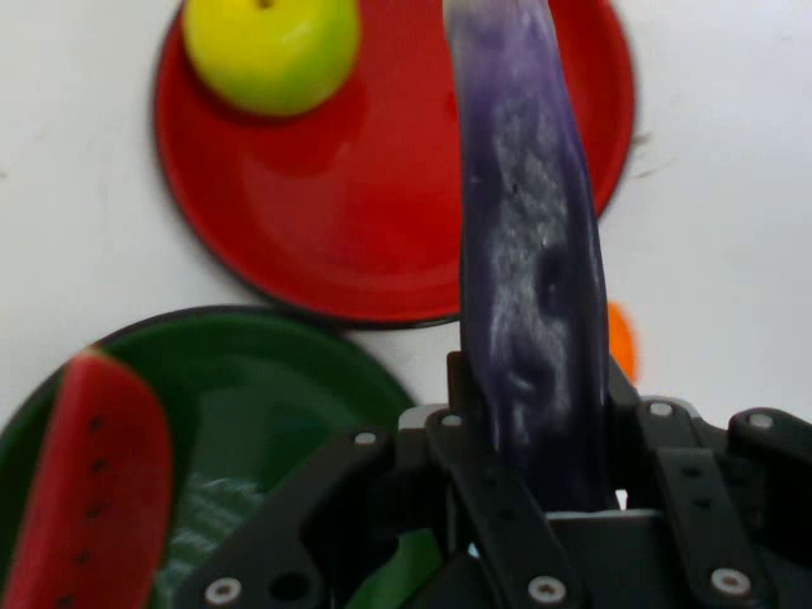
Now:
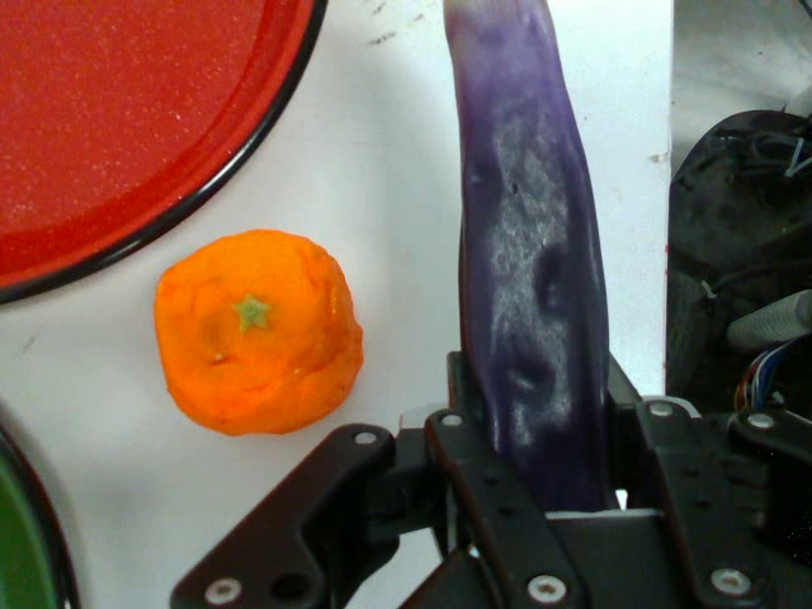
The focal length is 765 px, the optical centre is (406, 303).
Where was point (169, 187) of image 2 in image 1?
hidden
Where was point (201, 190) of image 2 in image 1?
hidden
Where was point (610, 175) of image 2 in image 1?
[794, 279]
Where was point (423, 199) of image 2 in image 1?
[666, 284]
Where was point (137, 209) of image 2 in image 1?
hidden
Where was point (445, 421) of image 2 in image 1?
on the gripper
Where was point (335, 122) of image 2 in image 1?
[608, 229]
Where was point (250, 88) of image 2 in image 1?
hidden
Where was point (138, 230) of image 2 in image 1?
hidden
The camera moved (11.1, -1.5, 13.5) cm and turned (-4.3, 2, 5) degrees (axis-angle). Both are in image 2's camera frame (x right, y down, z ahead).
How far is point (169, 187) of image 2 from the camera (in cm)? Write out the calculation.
Same point in image 1: hidden, so can't triangulate
Depth by eye ≈ 23.9 cm
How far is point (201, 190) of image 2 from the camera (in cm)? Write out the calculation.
Same point in image 1: hidden, so can't triangulate
Depth by eye ≈ 22.6 cm
